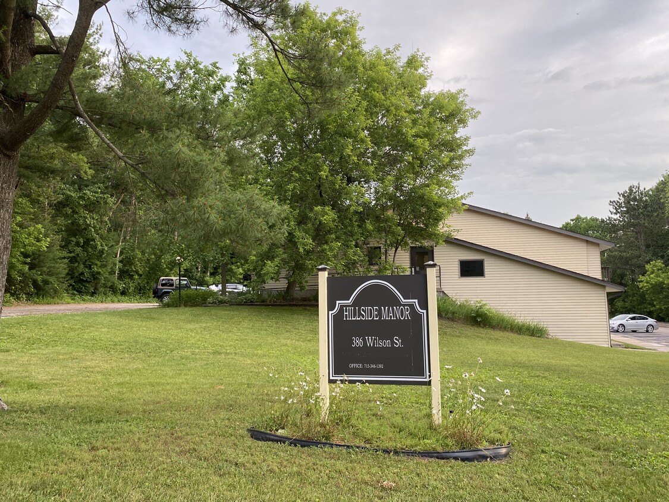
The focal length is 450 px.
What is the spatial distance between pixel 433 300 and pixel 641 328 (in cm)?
3843

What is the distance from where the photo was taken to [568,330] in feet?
65.2

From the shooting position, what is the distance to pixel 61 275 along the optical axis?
2519cm

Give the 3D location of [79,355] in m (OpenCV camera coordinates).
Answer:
(-5.38, 2.21, 9.51)

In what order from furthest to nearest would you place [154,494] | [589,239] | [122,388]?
[589,239]
[122,388]
[154,494]

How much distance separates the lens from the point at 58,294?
24984mm

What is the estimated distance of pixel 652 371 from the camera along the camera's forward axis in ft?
35.4

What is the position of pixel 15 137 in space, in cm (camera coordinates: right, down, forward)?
(-339, -120, 478)

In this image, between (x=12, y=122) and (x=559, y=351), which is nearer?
(x=12, y=122)

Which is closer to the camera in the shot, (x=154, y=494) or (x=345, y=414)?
(x=154, y=494)

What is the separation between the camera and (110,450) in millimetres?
3816

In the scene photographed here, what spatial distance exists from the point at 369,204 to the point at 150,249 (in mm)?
12597

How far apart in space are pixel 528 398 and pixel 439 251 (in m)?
15.5

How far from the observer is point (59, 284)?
82.2 ft

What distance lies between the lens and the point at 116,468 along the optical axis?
3.39 m

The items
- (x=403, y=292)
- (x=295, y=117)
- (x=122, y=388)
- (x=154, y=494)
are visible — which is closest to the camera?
(x=154, y=494)

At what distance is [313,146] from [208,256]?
12838mm

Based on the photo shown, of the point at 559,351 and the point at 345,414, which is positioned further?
the point at 559,351

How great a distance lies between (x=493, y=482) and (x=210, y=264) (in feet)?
110

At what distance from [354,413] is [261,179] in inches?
519

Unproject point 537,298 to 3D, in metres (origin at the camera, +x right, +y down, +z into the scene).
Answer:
(9.14, 2.13, 20.22)

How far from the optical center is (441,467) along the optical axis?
3.57 m

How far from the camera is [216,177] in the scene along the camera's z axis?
18.8 feet
